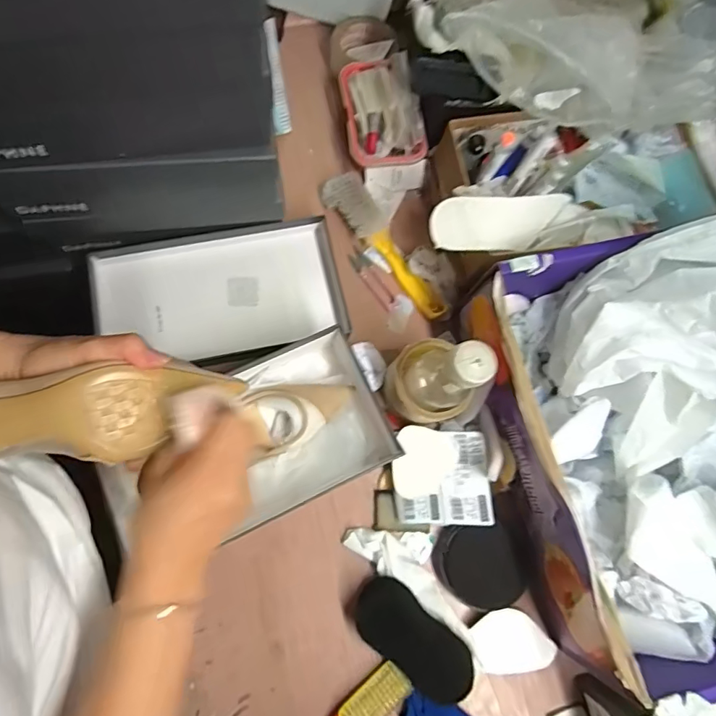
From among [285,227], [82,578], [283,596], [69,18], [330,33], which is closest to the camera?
[69,18]

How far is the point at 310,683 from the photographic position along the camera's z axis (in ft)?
1.772

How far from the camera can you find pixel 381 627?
55.0 centimetres

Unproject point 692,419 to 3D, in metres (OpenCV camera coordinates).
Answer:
(0.316, 0.056, 0.514)

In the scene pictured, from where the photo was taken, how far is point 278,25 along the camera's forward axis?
73.8cm

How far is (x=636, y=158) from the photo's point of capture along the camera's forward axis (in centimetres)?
66.4

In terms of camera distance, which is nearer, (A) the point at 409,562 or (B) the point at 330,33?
(A) the point at 409,562

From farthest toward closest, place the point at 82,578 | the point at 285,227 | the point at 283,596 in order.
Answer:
the point at 285,227 > the point at 283,596 > the point at 82,578

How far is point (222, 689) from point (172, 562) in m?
0.301

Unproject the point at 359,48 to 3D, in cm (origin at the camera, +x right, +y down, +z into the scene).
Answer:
(-0.1, -46.6, 71.8)

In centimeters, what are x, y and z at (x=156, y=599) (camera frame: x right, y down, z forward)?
(-12.9, 15.2, 31.0)

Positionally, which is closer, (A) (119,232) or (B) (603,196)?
(A) (119,232)

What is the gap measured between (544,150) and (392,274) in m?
0.226

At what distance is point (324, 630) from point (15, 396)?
0.408m

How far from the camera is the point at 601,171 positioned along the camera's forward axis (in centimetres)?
69.1

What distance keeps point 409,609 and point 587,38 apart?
64.0 centimetres

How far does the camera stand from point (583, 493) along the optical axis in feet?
1.750

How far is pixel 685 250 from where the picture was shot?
49.3 centimetres

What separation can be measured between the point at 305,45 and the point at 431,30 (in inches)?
9.90

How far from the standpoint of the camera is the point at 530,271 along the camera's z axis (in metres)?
0.521

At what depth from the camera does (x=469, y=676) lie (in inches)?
20.67

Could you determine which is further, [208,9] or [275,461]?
[275,461]

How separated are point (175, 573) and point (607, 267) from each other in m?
0.491
